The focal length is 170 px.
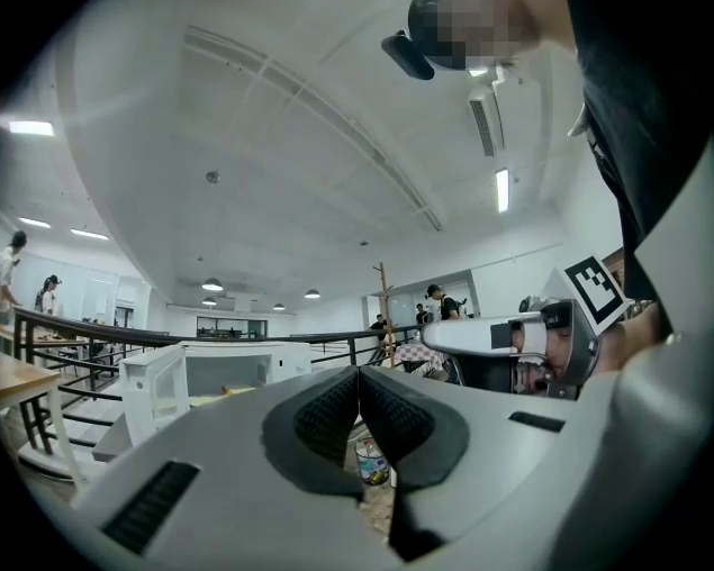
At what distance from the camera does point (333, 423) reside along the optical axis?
76mm

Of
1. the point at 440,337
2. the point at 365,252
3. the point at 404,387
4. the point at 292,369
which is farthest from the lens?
the point at 365,252

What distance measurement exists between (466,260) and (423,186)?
6.996 ft

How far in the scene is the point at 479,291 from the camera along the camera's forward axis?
11.694 feet

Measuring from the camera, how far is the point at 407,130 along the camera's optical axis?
1.863 m

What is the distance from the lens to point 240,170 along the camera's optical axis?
2.151 metres

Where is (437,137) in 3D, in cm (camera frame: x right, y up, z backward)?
(120.5, 220.2, -191.7)

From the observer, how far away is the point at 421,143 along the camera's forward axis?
6.705 ft

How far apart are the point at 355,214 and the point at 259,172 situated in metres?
2.145

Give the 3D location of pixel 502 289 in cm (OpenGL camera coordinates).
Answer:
(336.6, -8.8, -325.8)

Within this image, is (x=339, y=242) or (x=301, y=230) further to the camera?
(x=339, y=242)

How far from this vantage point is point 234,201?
2.688 metres

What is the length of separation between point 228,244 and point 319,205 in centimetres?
264.6

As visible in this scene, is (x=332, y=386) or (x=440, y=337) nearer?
(x=332, y=386)

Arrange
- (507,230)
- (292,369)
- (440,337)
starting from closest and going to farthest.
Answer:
(440,337)
(292,369)
(507,230)

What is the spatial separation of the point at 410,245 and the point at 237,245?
473.8 cm

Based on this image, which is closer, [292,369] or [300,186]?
[292,369]

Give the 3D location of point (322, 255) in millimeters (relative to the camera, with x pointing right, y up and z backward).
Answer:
(-1095, 939, -5232)

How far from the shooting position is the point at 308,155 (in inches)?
86.94

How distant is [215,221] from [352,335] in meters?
3.779

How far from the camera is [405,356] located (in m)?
2.294

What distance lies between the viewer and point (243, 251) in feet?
13.565

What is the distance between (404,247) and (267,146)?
13.221 feet
